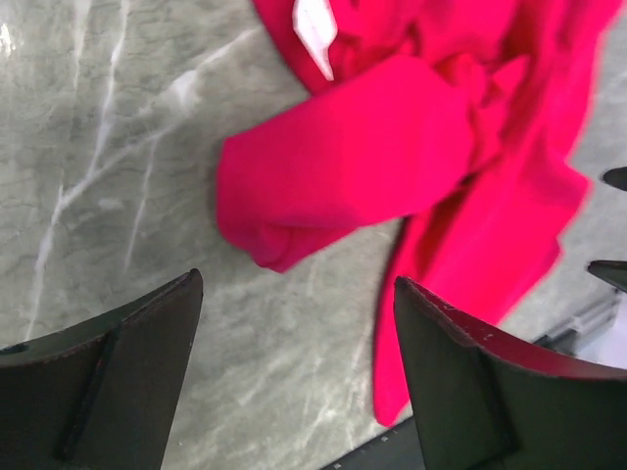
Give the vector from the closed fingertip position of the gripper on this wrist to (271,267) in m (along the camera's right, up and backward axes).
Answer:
(-0.014, 0.003, -0.040)

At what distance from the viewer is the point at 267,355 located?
0.746 feet

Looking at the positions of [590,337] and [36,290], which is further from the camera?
[590,337]

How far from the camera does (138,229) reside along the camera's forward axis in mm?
164

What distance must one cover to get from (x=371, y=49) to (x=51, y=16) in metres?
0.13

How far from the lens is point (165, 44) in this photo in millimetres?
150

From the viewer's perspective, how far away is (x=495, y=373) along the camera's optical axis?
2.62 inches

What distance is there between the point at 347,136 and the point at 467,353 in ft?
0.38

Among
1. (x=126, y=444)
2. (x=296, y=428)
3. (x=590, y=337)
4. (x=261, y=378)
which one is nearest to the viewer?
(x=126, y=444)

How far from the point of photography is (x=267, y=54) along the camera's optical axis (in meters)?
0.18

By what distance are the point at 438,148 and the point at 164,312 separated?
15.5 centimetres

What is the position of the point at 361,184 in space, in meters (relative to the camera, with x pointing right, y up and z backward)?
(0.023, 0.024, -0.176)

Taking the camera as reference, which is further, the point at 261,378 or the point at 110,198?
the point at 261,378

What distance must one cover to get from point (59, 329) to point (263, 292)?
0.313 ft

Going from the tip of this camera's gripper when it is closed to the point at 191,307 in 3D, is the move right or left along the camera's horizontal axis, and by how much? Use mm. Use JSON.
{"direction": "left", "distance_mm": 37}

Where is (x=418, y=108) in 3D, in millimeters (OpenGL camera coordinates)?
(52, 63, -186)

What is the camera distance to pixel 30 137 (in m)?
0.13

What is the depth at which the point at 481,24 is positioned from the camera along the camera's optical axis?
190 millimetres

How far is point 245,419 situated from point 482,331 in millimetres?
185

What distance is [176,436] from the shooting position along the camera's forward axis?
0.672ft

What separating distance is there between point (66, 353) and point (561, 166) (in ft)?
0.85

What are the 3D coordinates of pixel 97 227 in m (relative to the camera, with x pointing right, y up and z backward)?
(-0.087, 0.004, -0.154)

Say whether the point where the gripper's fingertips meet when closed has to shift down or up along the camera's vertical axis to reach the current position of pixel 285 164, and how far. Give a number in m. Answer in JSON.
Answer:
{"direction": "up", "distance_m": 0.048}

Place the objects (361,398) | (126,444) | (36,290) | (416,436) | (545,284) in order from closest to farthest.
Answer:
(126,444) → (36,290) → (361,398) → (416,436) → (545,284)

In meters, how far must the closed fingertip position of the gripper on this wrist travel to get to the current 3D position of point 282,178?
0.04

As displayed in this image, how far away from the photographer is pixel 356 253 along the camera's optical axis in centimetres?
24.7

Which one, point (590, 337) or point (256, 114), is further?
point (590, 337)
